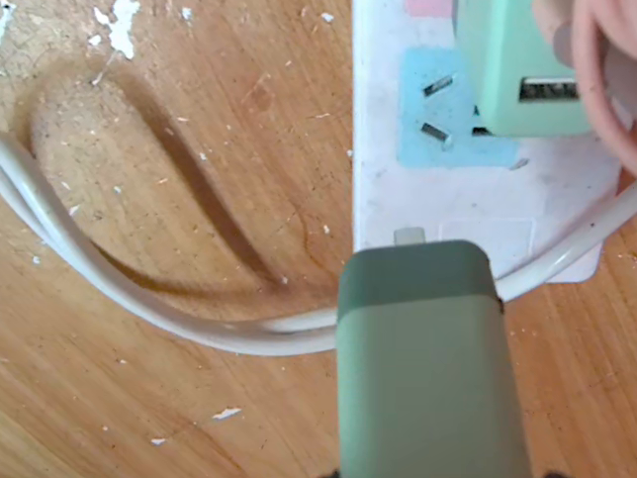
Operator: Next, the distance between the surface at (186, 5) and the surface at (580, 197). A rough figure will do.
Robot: The estimated distance from the surface at (580, 197) to the surface at (186, 5) is 0.13 meters.
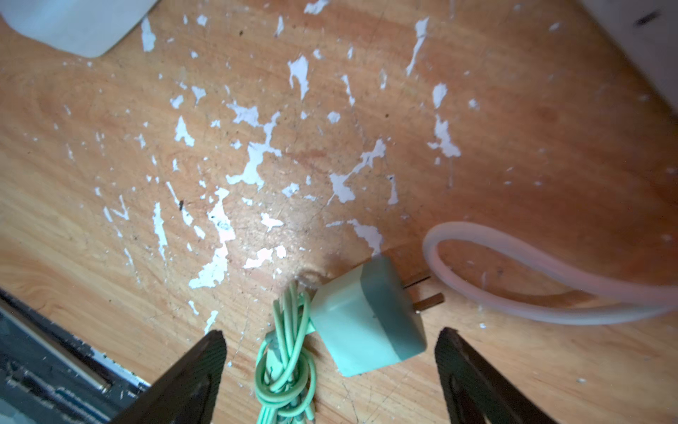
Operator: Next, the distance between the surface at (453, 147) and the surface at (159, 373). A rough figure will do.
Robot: The estimated distance from the surface at (159, 373) to the surface at (453, 147) is 0.25 meters.
